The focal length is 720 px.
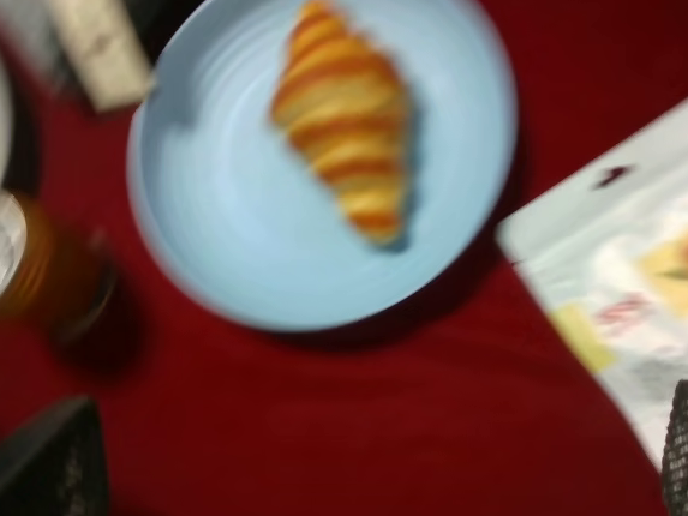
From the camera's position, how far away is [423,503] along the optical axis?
40.0 centimetres

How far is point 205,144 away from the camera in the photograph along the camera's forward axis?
46.3 cm

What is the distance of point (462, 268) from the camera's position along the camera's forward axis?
421 mm

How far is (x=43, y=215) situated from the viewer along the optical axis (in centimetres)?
40.4

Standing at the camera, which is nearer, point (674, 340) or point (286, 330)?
point (674, 340)

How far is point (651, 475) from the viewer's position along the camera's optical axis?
1.245ft

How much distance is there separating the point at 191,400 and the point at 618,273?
0.258 metres

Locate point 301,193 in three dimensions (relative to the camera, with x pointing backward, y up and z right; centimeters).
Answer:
(-44.8, 4.0, -2.6)

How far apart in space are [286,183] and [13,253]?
159mm

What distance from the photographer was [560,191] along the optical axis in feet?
1.354

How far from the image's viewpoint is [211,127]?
1.525 feet

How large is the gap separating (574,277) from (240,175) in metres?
0.211

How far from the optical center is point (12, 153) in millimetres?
496

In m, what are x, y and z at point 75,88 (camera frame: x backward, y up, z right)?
(-0.462, 0.107, -0.169)

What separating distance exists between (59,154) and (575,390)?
360 mm

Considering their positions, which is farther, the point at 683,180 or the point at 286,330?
the point at 286,330

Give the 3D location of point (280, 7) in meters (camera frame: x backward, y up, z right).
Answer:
(-0.460, 0.158, -0.040)

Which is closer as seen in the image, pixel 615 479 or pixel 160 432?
pixel 615 479

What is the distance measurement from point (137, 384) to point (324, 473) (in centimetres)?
12.8

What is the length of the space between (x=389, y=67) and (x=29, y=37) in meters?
0.248

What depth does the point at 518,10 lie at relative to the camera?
446mm
